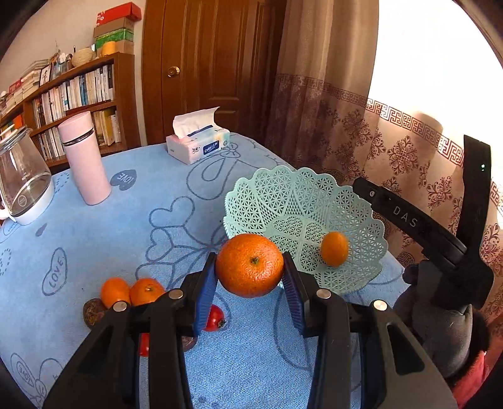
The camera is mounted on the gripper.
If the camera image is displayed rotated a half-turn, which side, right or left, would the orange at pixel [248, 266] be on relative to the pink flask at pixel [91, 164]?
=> left
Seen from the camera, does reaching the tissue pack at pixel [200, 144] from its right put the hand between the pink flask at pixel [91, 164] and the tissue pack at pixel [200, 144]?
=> no
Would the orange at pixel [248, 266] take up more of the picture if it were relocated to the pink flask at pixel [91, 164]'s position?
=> no
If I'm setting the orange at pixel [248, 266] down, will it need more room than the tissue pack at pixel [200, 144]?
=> no
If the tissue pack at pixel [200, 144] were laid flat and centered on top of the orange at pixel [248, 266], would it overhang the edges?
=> yes
